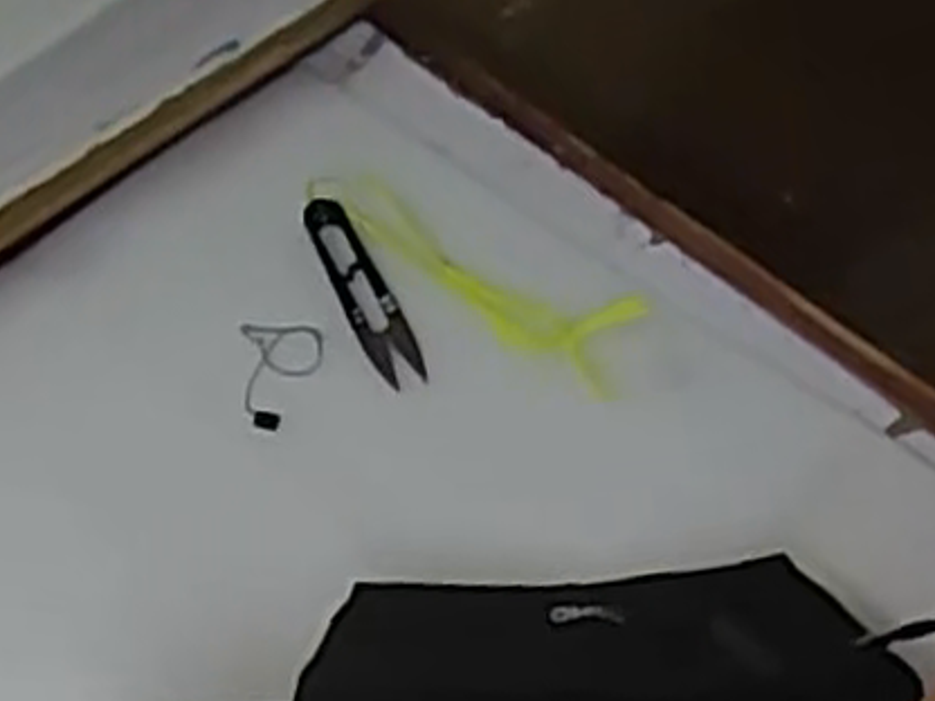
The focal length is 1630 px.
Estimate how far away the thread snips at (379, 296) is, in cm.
69.7
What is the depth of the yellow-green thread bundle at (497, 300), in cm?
70.1
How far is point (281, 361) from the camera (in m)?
0.68
